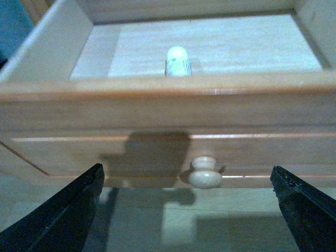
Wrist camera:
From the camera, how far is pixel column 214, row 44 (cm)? About 30.9 cm.
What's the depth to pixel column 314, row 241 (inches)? About 3.0 in.
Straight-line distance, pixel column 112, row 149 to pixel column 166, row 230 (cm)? About 38.0 cm.
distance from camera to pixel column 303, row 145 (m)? About 0.137 m.
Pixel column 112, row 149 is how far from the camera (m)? About 0.151 m.
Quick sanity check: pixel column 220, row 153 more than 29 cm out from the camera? No.
